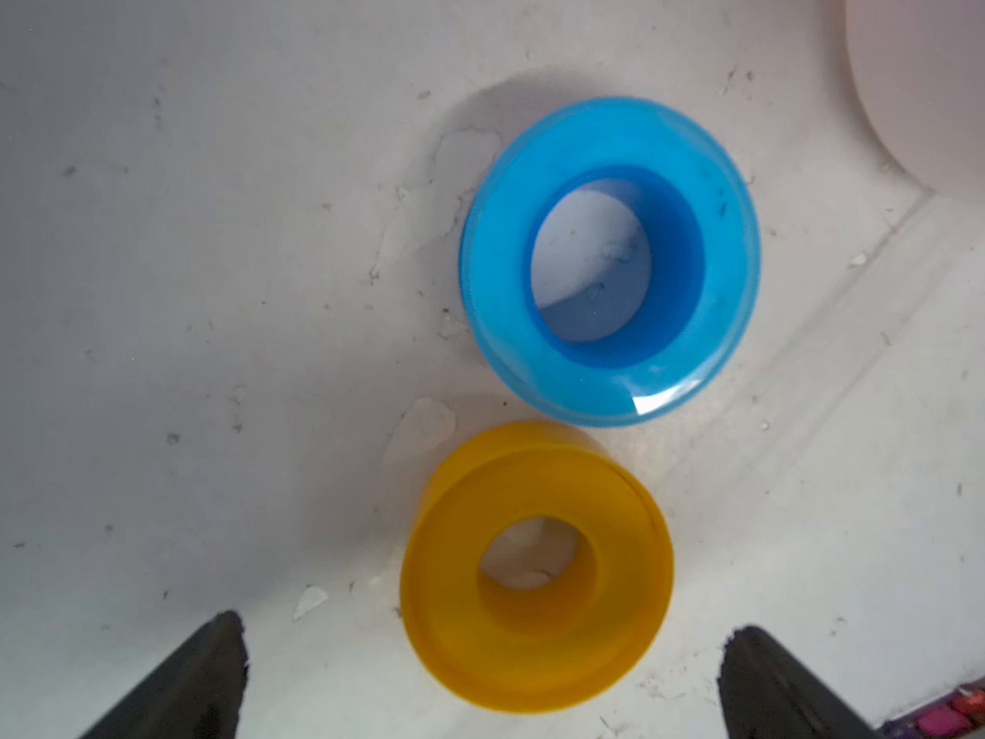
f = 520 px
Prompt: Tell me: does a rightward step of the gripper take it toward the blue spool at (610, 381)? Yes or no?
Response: yes

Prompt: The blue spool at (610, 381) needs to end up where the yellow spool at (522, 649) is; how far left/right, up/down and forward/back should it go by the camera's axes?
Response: 0.6 inches to the left, 2.1 inches down and 0.5 inches forward

